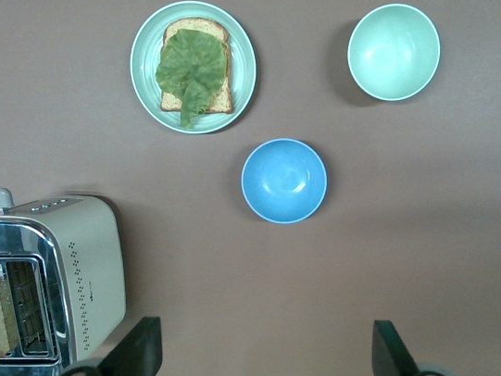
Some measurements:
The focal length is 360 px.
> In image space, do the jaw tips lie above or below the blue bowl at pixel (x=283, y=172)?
The jaw tips appear below the blue bowl at pixel (x=283, y=172) in the photo.
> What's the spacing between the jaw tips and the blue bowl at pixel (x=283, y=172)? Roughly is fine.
That's about 45 cm.
